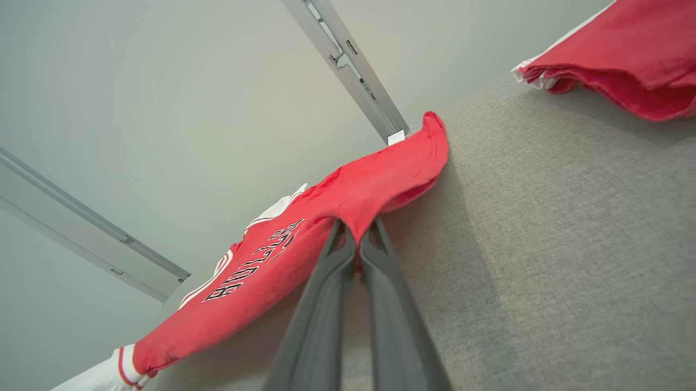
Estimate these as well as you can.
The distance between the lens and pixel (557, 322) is 0.134 metres.
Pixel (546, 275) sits 0.152 metres from the camera.
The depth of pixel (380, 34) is 0.582 metres.
